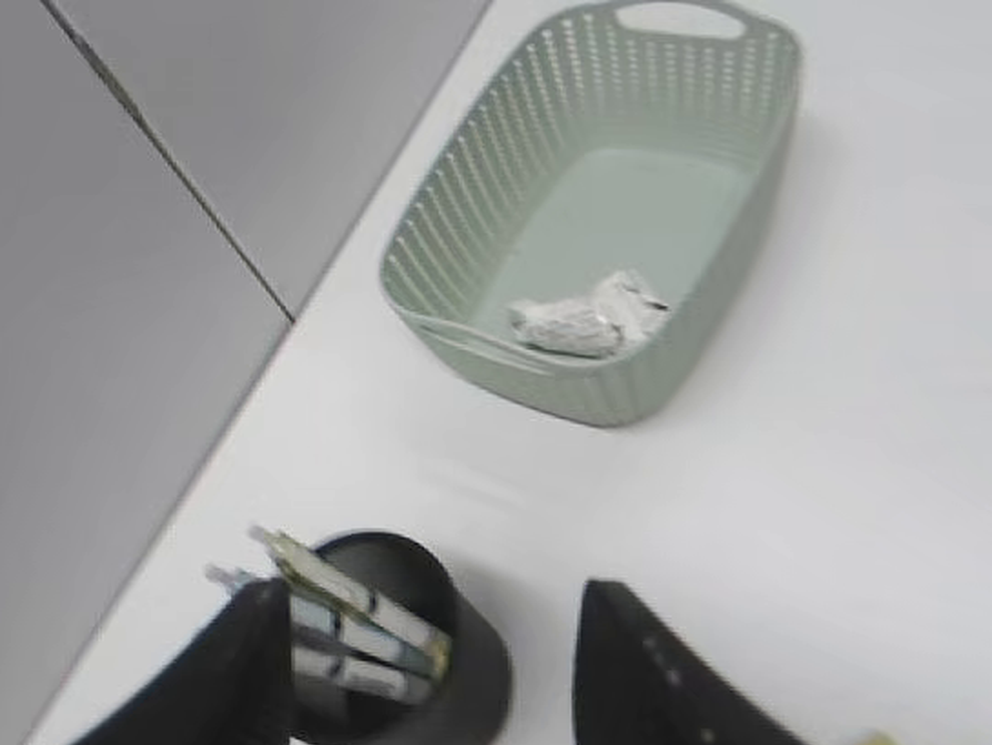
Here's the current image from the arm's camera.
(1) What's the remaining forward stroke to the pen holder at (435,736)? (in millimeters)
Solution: 173
